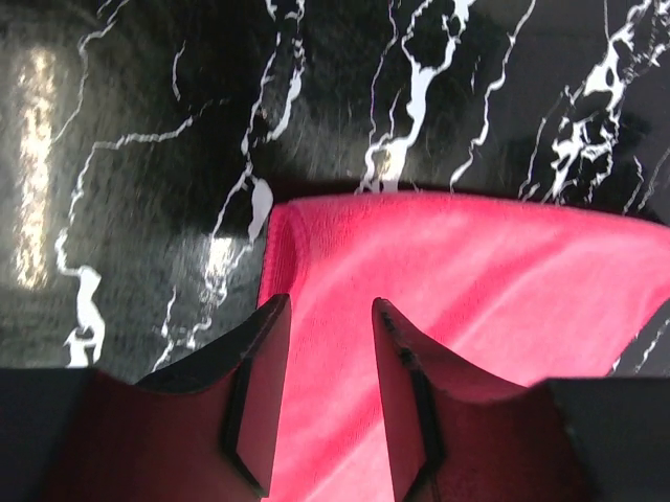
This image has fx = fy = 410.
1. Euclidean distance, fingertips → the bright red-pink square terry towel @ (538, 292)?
15.2 cm from the fingertips.
